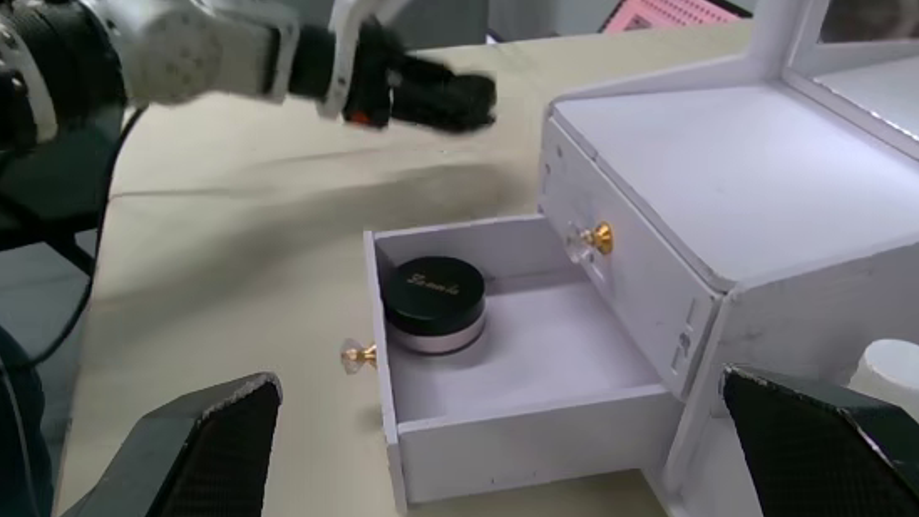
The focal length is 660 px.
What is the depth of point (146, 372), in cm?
35.9
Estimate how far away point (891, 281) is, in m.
0.231
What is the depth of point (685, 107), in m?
0.330
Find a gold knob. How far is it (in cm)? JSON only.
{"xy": [355, 355], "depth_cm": 31.9}
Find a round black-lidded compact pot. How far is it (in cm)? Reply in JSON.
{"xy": [434, 295], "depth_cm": 34.0}
